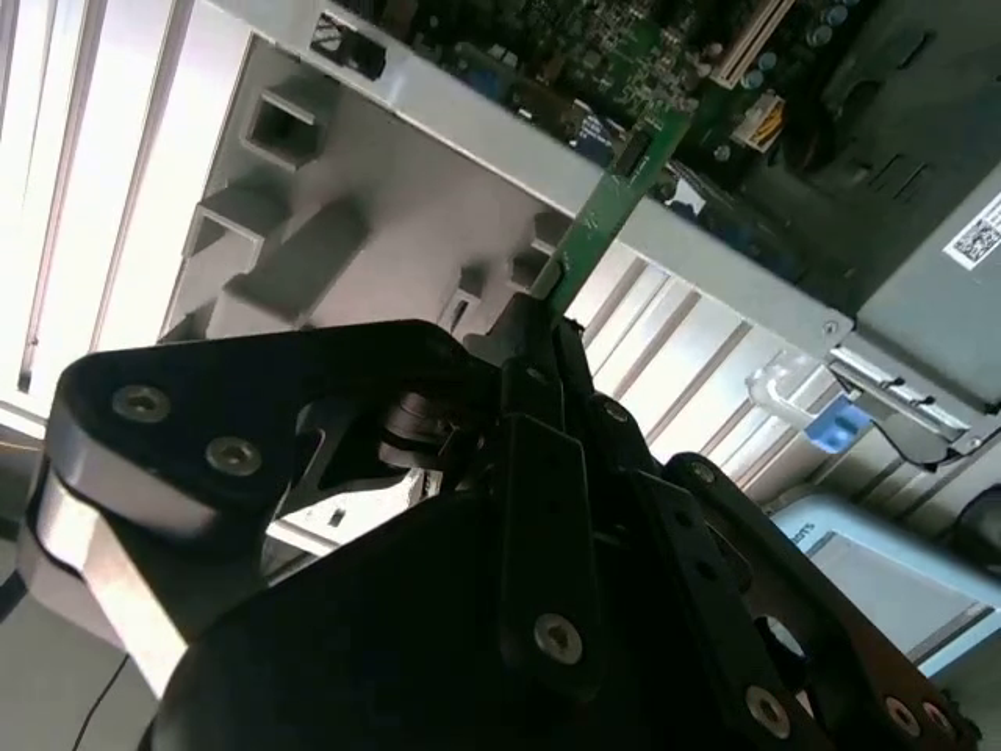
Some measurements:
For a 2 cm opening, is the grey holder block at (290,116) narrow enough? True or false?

False

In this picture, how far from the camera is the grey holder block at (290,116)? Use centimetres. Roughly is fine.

Approximately 31 cm.

